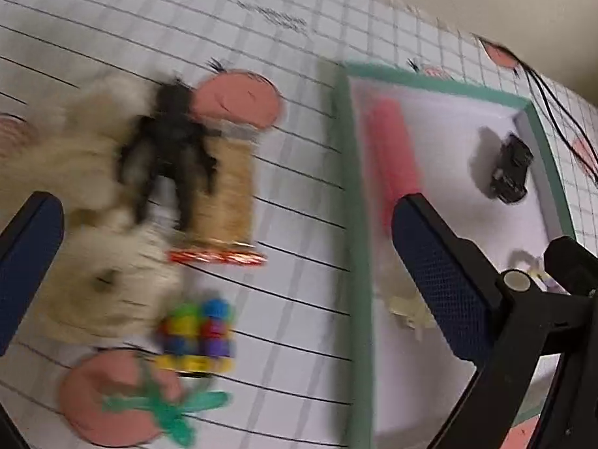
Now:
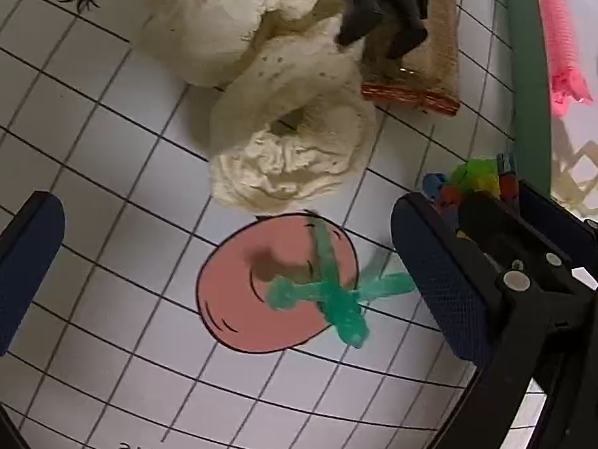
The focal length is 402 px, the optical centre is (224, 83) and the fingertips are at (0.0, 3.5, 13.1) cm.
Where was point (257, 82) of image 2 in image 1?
[65, 260]
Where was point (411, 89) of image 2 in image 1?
[209, 251]
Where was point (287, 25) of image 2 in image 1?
[94, 214]
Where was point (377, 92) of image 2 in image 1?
[180, 256]
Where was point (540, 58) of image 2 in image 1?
[361, 196]
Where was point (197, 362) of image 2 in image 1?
out of view
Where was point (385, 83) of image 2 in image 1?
[183, 249]
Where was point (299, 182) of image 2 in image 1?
[118, 324]
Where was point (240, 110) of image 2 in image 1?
[57, 279]
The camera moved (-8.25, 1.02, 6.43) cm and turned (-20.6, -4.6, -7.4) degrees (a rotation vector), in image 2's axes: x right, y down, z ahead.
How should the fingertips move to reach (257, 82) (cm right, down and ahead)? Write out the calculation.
In image 1: (65, 260)
Lens distortion: too large to triangulate
Estimated depth ≈ 13.0 cm
Right of the camera = (x − centre x) × depth ÷ focal length = (257 − 224) × 13.0 ÷ 402 = 1.1 cm
Down from the camera = (y − centre y) × depth ÷ focal length = (82 − 83) × 13.0 ÷ 402 = 0.0 cm
Offset = (right, down, depth) − fingertips = (1.1, 0.0, 13.0) − (0.0, 3.5, 13.1) = (1.1, -3.5, -0.1) cm
Between the fingers? no
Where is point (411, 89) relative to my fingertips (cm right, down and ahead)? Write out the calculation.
In image 1: (209, 251)
Lens distortion: too large to triangulate
Estimated depth ≈ 17.0 cm
Right of the camera ≈ 8.5 cm
Down from the camera ≈ 0.2 cm
Offset = (right, down, depth) − fingertips = (8.5, 0.2, 17.0) − (0.0, 3.5, 13.1) = (8.5, -3.3, 3.9) cm
Between the fingers? no
